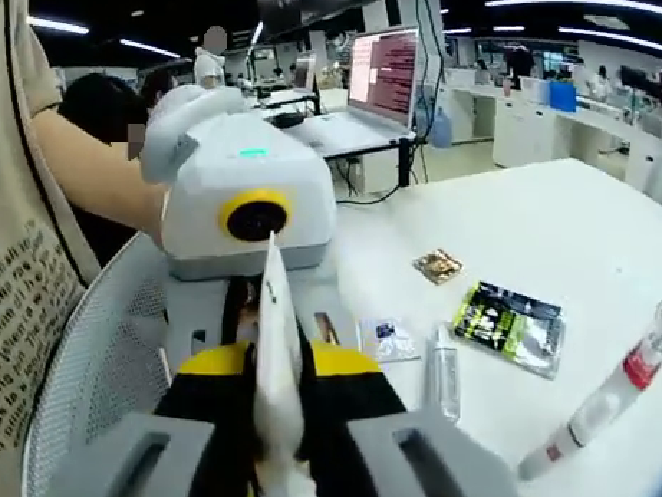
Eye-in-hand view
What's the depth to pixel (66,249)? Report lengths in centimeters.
roughly 16.7cm
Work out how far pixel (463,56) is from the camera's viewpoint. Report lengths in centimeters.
roughly 442.5cm
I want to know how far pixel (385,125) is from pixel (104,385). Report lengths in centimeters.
roughly 69.5cm
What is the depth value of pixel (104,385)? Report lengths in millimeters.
roughly 151mm
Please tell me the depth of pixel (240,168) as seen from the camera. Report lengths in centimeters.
roughly 9.5cm
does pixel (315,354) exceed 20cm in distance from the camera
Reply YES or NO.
NO
